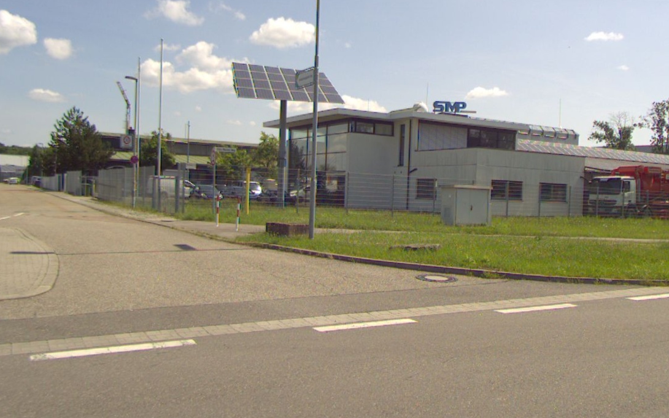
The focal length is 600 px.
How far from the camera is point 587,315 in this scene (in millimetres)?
8178

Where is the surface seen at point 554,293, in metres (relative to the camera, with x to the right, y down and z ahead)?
(3.75, 1.37, 10.14)

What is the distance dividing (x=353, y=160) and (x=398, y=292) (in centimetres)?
3481

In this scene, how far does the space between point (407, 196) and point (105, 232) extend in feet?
98.6

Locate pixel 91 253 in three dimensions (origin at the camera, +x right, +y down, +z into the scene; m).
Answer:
(-4.86, 0.86, 12.35)

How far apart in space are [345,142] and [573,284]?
33.6 meters

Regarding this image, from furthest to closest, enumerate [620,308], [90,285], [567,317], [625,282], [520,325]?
[625,282] > [90,285] > [620,308] > [567,317] > [520,325]

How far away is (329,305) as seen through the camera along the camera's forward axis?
8.44 meters

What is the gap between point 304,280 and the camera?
33.3ft

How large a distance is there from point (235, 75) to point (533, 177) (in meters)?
20.7

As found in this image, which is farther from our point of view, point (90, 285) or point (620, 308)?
point (90, 285)

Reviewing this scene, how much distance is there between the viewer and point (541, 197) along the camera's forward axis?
1612 inches

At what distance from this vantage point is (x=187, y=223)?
19137mm

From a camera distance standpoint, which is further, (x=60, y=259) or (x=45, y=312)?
(x=60, y=259)

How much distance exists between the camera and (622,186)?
128 feet

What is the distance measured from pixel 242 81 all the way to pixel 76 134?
1648 inches

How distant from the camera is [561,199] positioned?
4208cm

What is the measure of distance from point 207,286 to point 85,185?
157 ft

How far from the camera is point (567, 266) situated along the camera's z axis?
12.1 metres

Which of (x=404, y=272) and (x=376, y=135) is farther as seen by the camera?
(x=376, y=135)

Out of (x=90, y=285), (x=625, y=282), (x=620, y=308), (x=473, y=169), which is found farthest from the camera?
(x=473, y=169)

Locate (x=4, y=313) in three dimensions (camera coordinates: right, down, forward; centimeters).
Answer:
(-397, 121, 749)

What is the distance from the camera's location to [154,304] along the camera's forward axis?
27.1 feet
